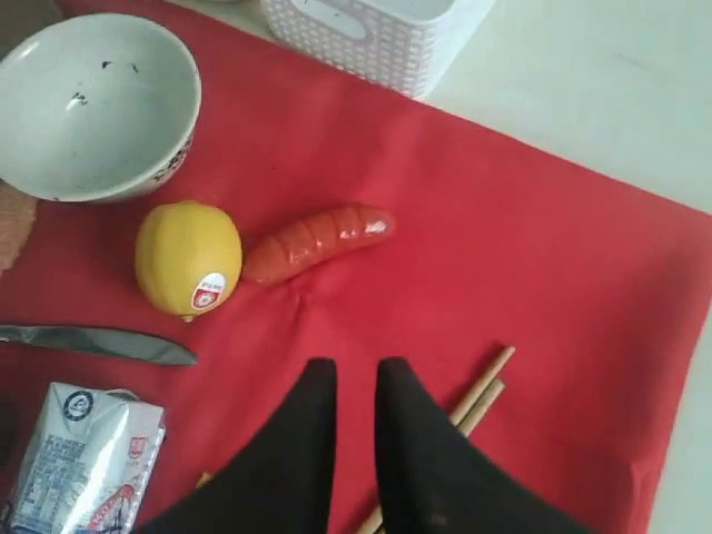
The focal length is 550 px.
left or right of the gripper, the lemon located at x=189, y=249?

left

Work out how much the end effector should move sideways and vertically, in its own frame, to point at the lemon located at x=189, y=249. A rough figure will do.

8 centimeters left / 3 centimeters down

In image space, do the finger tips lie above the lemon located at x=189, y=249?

no

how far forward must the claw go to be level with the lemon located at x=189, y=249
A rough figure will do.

around 16 centimeters

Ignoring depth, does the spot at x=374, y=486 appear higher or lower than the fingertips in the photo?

lower

